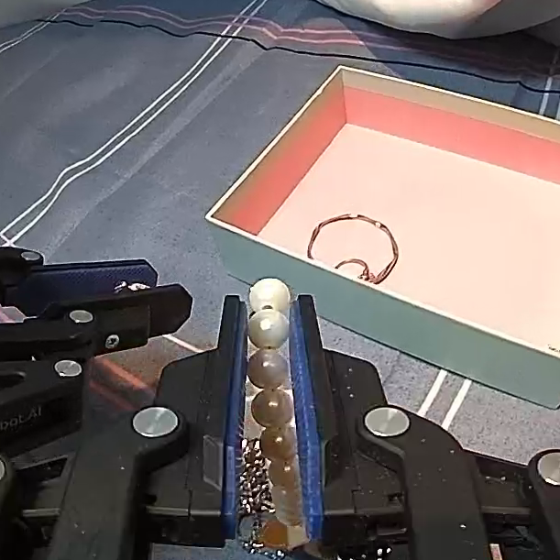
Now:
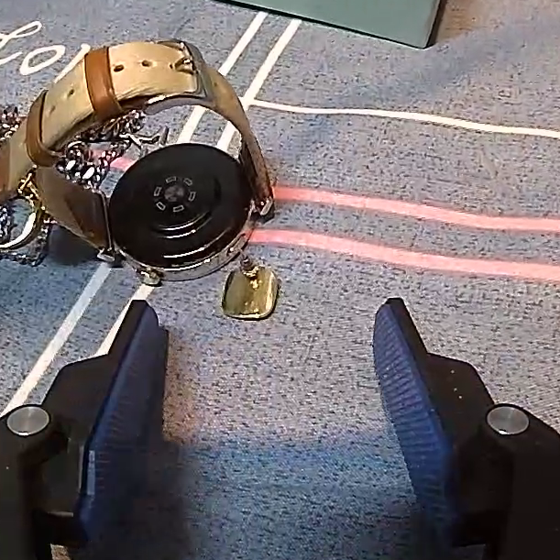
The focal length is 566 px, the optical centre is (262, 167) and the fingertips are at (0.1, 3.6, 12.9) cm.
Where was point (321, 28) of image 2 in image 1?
[485, 391]
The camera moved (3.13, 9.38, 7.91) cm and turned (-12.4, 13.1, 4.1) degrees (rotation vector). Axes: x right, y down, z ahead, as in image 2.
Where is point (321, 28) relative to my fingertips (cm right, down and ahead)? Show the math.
In image 1: (485, 391)
Lens distortion: too large to triangulate
Estimated depth: about 19.4 cm
Right of the camera = (x - centre x) * depth / focal length = (321 - 262) * 19.4 / 566 = 2.0 cm
Down from the camera = (y - centre y) * depth / focal length = (28 - 167) * 19.4 / 566 = -4.8 cm
Offset = (right, down, depth) - fingertips = (2.0, -4.8, 19.4) - (0.1, 3.6, 12.9) = (1.9, -8.4, 6.5) cm
Is that point where the fingertips would close? no
